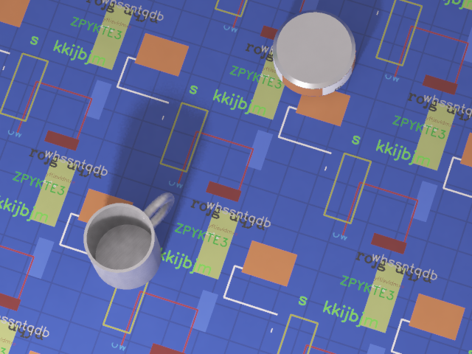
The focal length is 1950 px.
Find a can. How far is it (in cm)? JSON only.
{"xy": [313, 53], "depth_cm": 198.4}
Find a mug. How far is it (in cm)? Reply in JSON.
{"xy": [126, 242], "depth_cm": 197.4}
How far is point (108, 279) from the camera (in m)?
1.93
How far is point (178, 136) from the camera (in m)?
2.00
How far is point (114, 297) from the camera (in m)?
1.97
